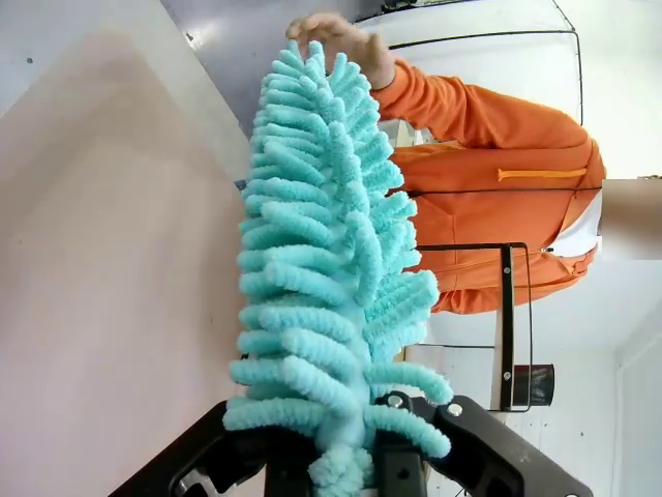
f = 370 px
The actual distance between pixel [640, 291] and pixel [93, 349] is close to 3.658 m.
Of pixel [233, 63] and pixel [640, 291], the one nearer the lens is pixel [233, 63].
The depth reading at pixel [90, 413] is 0.266 m.
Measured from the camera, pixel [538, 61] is 1.648 m away.
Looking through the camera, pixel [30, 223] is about 0.226 m away.
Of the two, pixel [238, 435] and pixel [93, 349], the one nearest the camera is pixel [238, 435].
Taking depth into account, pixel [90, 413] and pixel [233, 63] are 1.942 m apart.
